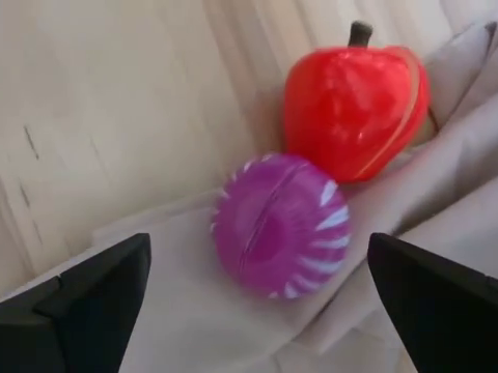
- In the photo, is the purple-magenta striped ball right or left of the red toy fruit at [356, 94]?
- Left.
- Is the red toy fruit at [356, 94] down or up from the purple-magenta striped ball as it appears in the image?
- Up.
